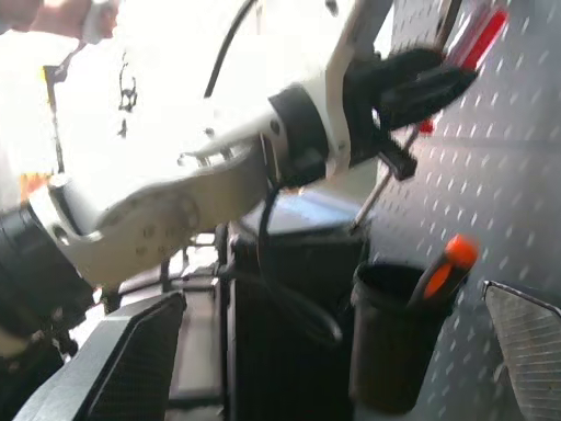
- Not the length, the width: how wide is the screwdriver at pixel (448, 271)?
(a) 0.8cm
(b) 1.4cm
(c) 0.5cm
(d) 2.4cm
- (d) 2.4cm
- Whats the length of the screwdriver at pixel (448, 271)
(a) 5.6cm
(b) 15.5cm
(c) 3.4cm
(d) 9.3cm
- (a) 5.6cm
